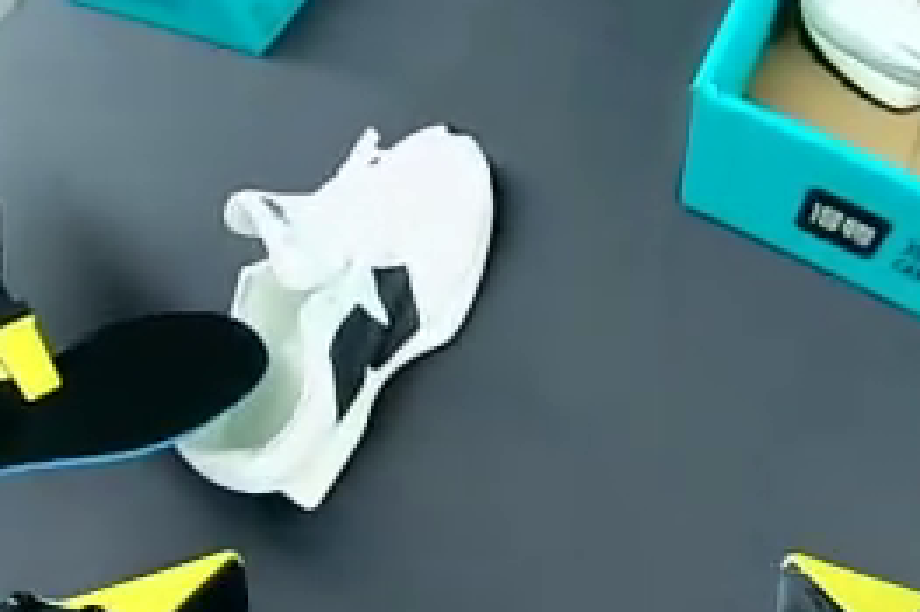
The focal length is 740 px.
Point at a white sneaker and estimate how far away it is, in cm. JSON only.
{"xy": [372, 271], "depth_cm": 45.6}
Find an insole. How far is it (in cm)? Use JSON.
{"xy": [155, 375], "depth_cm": 36.8}
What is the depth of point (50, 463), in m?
0.299
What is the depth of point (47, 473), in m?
0.526
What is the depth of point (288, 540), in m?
0.481
